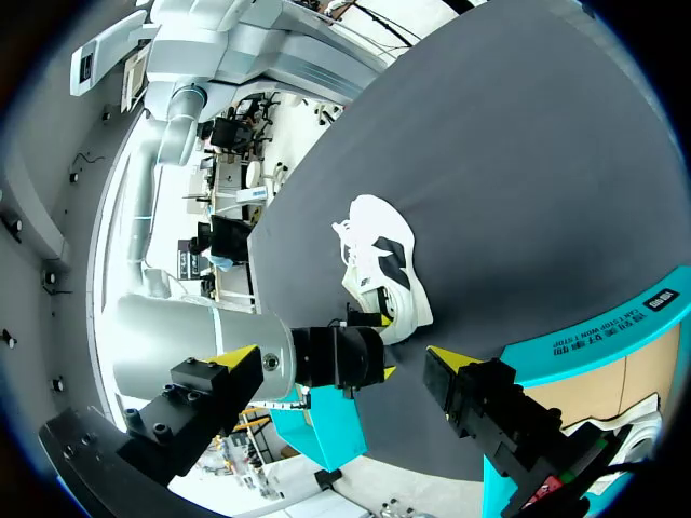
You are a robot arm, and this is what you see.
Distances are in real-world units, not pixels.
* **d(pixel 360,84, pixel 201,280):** 277 cm
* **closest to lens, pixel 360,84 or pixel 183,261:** pixel 360,84
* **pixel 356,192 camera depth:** 52 cm
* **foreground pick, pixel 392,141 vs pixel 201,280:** pixel 392,141
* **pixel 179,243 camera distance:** 268 cm
